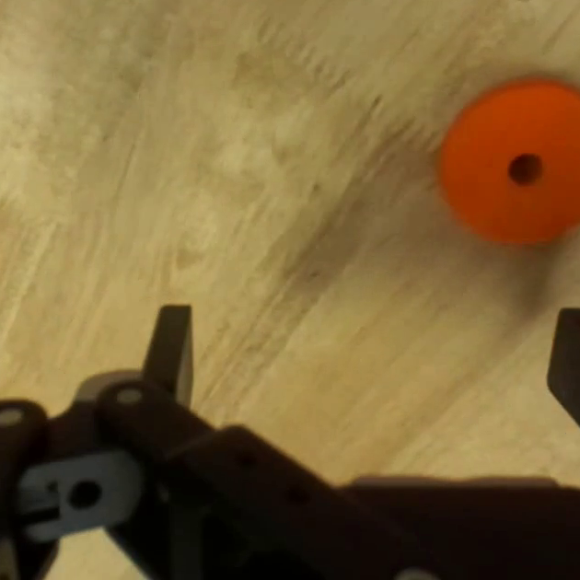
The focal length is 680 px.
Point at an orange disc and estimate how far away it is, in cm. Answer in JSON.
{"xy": [530, 144], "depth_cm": 14.8}
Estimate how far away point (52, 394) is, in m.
0.220
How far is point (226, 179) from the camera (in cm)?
17.8
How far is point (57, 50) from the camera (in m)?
0.176
